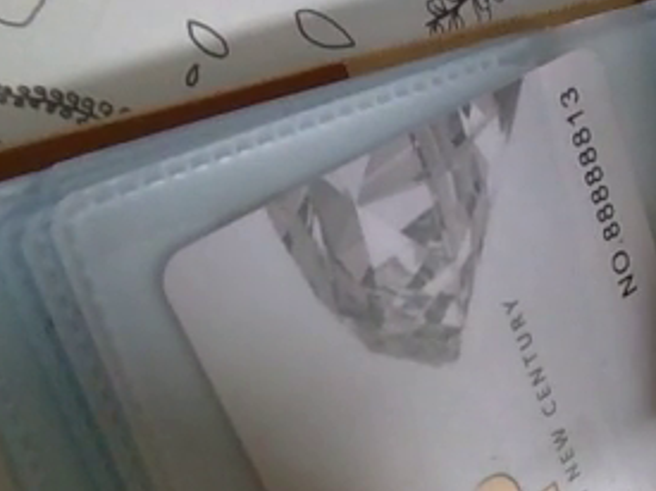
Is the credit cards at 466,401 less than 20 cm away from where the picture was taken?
Yes.
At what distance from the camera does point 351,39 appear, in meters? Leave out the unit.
0.104
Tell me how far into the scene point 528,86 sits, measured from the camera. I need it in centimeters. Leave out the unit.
9.9
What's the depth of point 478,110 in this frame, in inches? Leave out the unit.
3.8
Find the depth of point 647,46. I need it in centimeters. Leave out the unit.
11.1
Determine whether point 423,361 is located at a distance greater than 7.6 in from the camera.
No.
